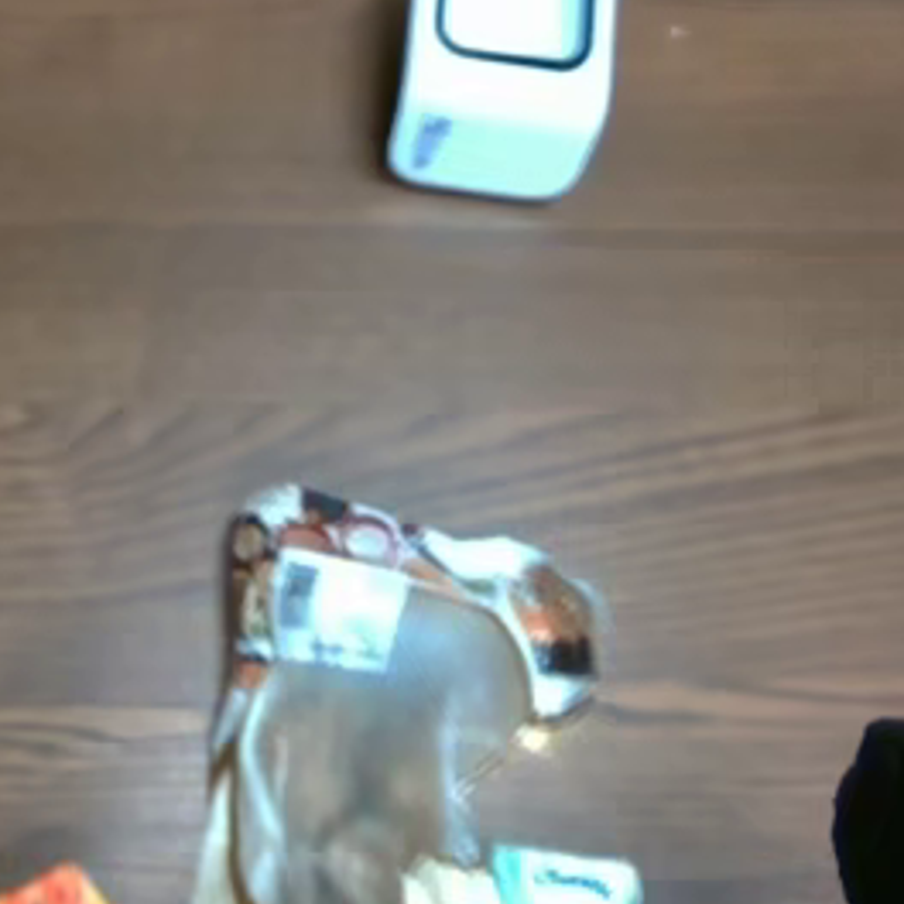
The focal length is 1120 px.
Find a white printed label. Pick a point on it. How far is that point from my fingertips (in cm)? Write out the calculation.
Where the fingertips would meet: at (280, 770), depth: about 9.5 cm
White printed label: at (337, 597), depth: about 38.8 cm
Forward = object depth - fingertip depth = 38.8 - 9.5 = 29.3 cm
Right of the fingertips: about 1.7 cm
Down from the fingertips: about 4.3 cm
Straight-line distance = sqrt(forward^2 + right^2 + down^2) = sqrt(29.3^2 + 1.7^2 + 4.3^2) = 29.7 cm
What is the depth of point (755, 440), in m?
0.496
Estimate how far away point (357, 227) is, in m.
0.517
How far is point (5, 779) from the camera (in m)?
0.402
